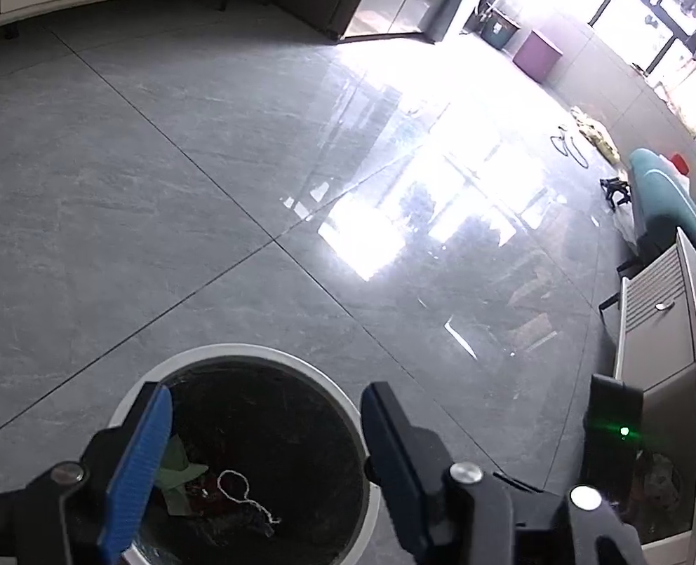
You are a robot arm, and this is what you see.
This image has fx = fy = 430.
- how far away is the round white trash bin at (x=245, y=356) from the camera in this shot
I need it in mm. Leave out the unit.
= 383
- In terms of distance from the camera, by what margin does the point at (x=102, y=146) exceed the green paper scrap at (x=178, y=468)? I need it in mm. Leave out the unit.
= 317
- At what distance from the camera does the point at (x=285, y=70) appear? I need it in mm. Leave out the unit.
= 1249
- Find the depth of the point at (x=574, y=477). I need it in mm. Leave out the unit.
= 903
- Need depth of the point at (x=532, y=345) from the camera. I need it in mm. Leave out the unit.
= 1071
- Please compute the straight-line distance between the green paper scrap at (x=178, y=468) and the round white trash bin at (x=245, y=356). I need it in mm. Leave out the unit.
= 190
- The point at (x=445, y=223) — depth? I need it in mm. Leave out the unit.
= 1163
